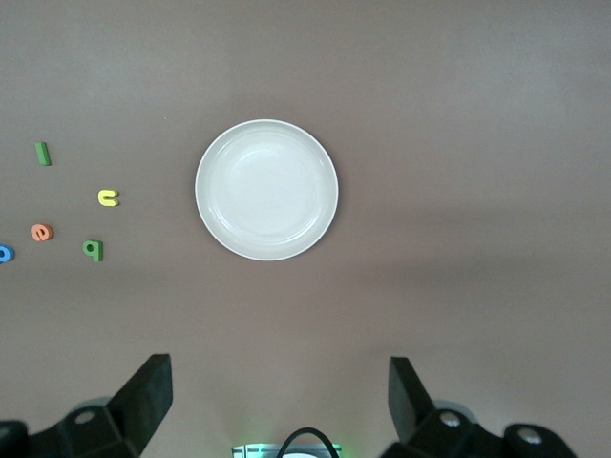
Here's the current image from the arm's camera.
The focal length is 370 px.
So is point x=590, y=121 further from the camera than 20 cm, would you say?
yep
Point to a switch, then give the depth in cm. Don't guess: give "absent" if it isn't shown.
absent
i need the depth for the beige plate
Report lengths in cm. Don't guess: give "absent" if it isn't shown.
53.4
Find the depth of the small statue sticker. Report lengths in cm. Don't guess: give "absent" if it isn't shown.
absent
